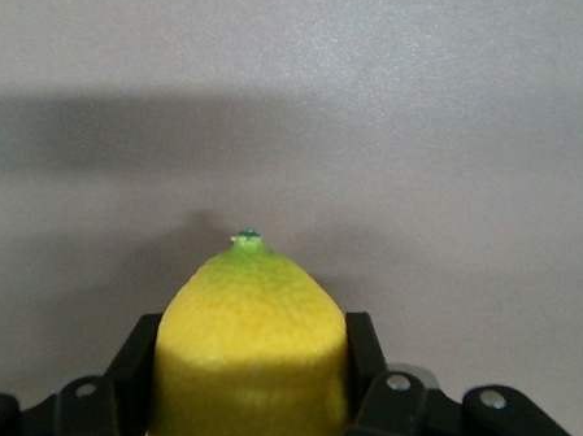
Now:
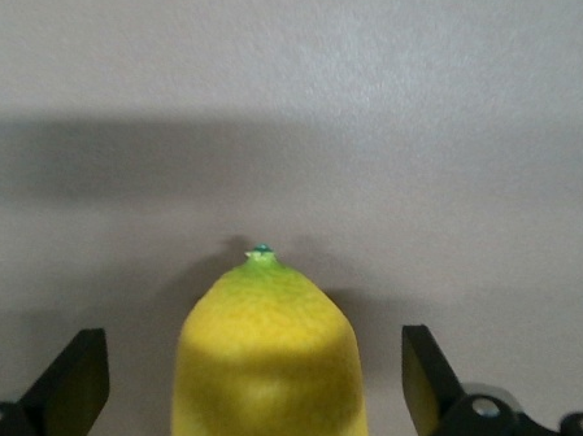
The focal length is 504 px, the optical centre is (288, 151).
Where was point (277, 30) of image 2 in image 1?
[270, 18]
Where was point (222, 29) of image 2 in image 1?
[217, 16]
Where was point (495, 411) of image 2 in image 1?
on the gripper
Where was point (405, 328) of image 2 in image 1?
on the gripper
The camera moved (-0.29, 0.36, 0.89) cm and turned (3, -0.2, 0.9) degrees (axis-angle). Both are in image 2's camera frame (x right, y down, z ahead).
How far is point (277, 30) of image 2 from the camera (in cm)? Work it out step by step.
In image 1: (270, 18)
Lens distortion: small
With the camera's turn undone = (270, 18) rotated by (-3, 0.2, -0.9) degrees = (270, 46)
Shift in y = 46 - 30 = 16 px
Pixels from centre = 46 - 151 = -105 px
Depth = (focal length * move down - pixels from centre * move ahead) / shift = (504 * 0.36 - (-105) * 0.89) / 16 = (181.44 - (-93.45)) / 16 = 274.89 / 16 = 17.2 cm
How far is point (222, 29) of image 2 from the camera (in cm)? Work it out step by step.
In image 1: (217, 16)
Lens distortion: small
With the camera's turn undone = (217, 16) rotated by (-3, 0.2, -0.9) degrees = (218, 45)
Shift in y = 45 - 29 = 16 px
Pixels from centre = 45 - 151 = -106 px
Depth = (focal length * move down - pixels from centre * move ahead) / shift = (504 * 0.36 - (-106) * 0.89) / 16 = (181.44 - (-94.34)) / 16 = 275.78 / 16 = 17.2 cm
